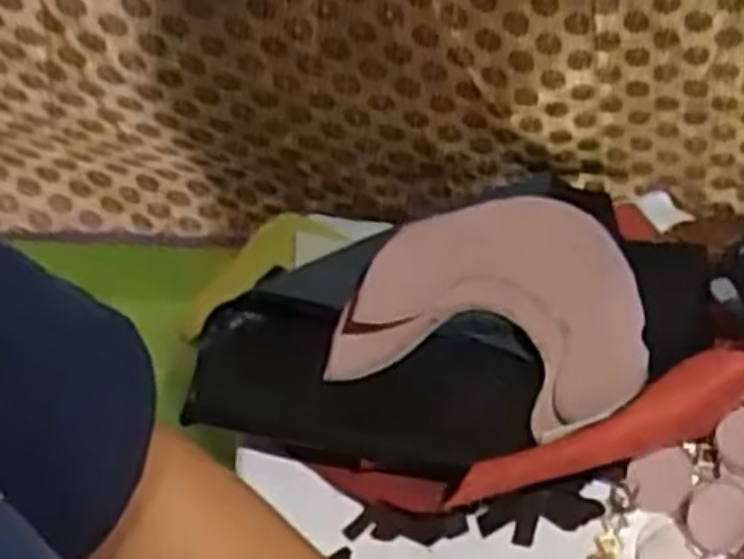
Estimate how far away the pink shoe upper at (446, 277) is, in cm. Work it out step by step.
Edges: (328, 352), (649, 352)
True span ≈ 18.5 cm
Span in pixels = 649 - 328 = 321 px
Focal length ≈ 980 px
Depth = focal length * true span / span in pixels = 980 * 18.5 / 321 = 56.5 cm
